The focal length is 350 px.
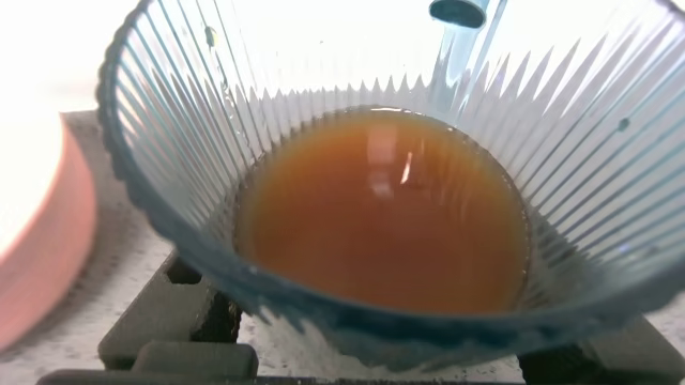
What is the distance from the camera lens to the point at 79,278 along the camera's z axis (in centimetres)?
18.1

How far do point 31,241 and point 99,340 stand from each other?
0.068m

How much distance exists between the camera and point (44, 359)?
6.19 inches

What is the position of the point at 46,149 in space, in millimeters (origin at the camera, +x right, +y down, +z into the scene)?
(-142, -23, 167)

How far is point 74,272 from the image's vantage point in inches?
6.13

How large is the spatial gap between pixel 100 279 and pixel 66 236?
5.1 centimetres

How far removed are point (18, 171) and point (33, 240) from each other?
76 mm

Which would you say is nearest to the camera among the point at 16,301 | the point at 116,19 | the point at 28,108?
the point at 16,301

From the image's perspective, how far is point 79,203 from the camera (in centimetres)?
15.0

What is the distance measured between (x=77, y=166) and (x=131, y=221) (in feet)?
0.188

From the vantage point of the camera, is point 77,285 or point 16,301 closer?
point 16,301

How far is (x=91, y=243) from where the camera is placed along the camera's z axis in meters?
0.192

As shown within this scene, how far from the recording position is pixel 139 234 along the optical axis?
195 millimetres

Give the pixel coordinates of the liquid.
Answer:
(381, 209)

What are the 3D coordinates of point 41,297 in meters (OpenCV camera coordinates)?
(-0.120, 0.041, 0.138)

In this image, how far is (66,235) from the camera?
14.0 centimetres

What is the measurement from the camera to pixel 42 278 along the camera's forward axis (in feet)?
0.437

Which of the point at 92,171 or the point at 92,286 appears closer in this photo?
the point at 92,286
